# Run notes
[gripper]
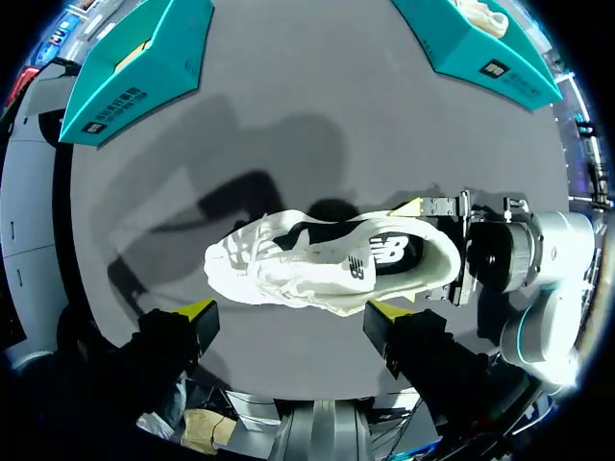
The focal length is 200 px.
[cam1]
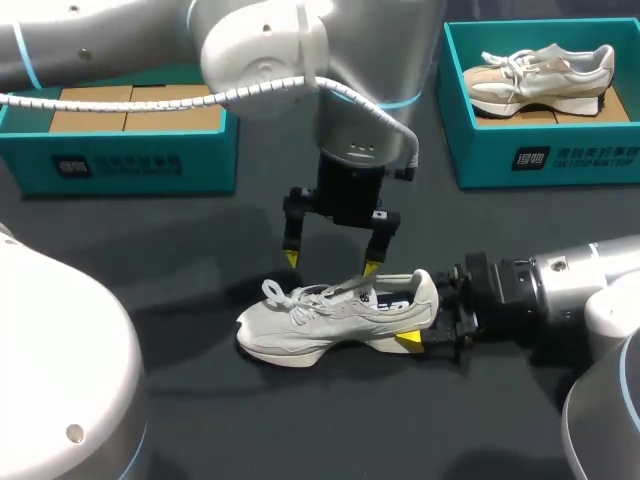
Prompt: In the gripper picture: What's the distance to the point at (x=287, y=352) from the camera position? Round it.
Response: 12 in

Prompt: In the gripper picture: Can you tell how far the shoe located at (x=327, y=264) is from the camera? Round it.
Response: 7 in

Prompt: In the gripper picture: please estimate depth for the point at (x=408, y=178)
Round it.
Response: 10 in

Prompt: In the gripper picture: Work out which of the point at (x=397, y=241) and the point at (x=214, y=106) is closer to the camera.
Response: the point at (x=397, y=241)

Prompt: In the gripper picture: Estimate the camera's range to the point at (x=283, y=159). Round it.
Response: 10 in

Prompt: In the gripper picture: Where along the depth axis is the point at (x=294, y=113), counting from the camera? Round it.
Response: 10 in

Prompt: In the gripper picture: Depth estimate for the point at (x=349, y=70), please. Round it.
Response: 9 in

